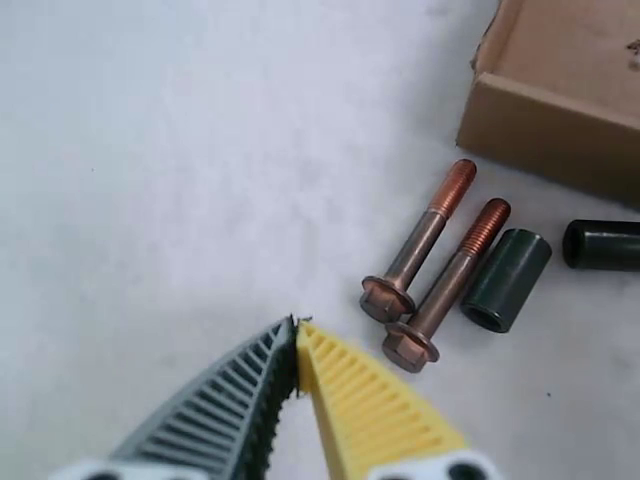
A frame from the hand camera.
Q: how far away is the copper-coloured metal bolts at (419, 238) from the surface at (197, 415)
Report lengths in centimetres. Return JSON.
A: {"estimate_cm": 10.3}
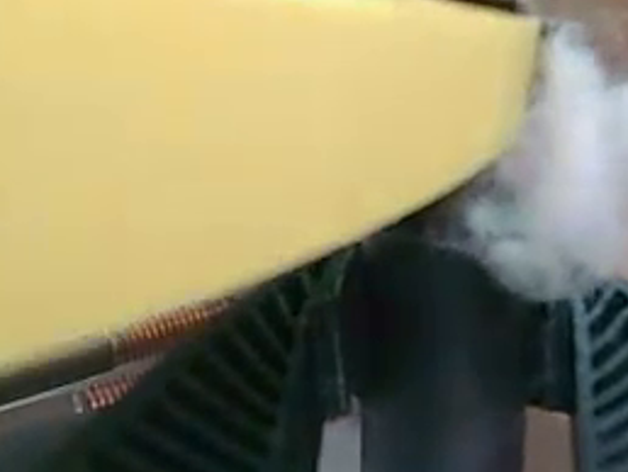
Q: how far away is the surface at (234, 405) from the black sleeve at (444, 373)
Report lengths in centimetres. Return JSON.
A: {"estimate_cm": 2.3}
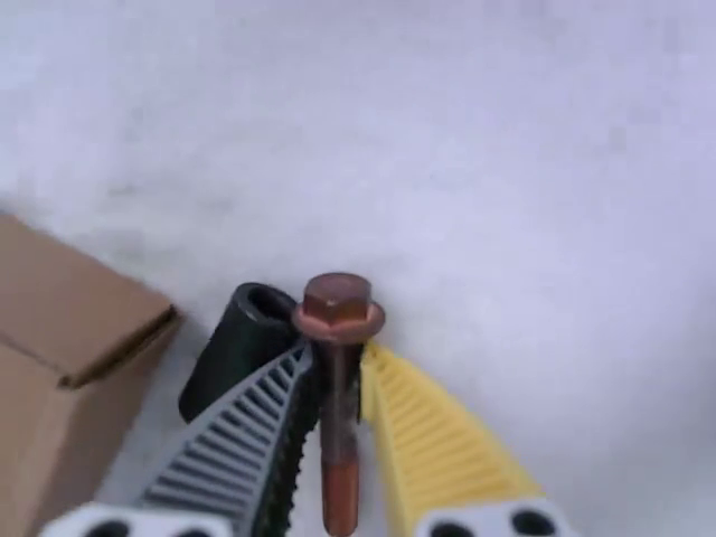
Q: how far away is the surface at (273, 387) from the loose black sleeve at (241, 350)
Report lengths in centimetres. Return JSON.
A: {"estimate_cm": 2.1}
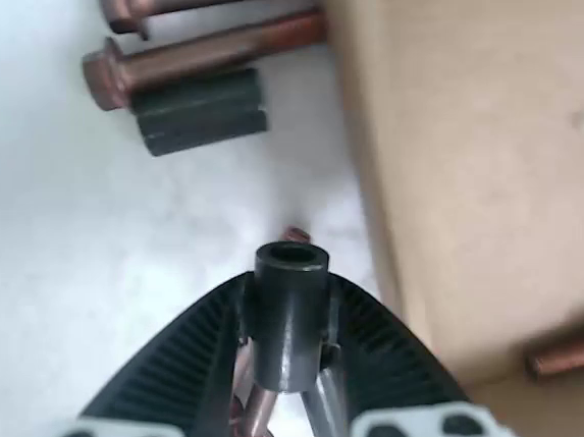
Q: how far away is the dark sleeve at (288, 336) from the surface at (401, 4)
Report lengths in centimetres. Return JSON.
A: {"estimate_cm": 10.0}
